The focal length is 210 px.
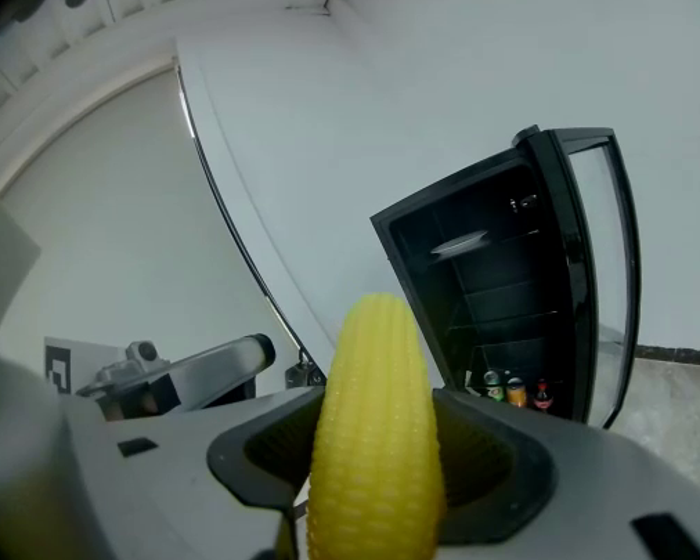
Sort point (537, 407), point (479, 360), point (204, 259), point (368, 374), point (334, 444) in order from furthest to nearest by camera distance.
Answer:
point (204, 259) → point (479, 360) → point (537, 407) → point (368, 374) → point (334, 444)

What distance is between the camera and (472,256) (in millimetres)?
655

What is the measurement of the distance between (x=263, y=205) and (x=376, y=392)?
0.86 meters

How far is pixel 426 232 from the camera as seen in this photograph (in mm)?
600

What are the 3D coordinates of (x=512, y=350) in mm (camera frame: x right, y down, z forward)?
(640, 283, 654)

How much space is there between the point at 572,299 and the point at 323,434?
0.45 metres

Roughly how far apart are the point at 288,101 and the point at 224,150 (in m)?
0.37

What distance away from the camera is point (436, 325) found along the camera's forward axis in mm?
526

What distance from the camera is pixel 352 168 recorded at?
0.90 m

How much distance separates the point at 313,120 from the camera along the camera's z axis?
84.6 cm

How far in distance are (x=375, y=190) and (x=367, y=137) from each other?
286 millimetres

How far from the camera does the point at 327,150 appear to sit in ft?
2.84

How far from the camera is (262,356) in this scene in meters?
0.14

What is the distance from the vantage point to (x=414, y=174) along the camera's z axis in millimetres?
992

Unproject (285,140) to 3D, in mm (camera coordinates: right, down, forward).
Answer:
(-291, -596, 811)

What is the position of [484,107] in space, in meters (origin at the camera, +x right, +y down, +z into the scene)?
(0.551, -0.771, 0.644)

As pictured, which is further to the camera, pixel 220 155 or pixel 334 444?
pixel 220 155

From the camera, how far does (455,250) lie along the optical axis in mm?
539

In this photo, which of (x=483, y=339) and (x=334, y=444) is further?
(x=483, y=339)

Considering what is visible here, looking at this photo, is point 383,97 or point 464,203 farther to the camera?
point 383,97

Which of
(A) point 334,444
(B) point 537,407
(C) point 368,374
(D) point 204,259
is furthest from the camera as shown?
(D) point 204,259

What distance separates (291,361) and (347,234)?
710 mm

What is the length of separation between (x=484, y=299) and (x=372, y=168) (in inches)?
30.27
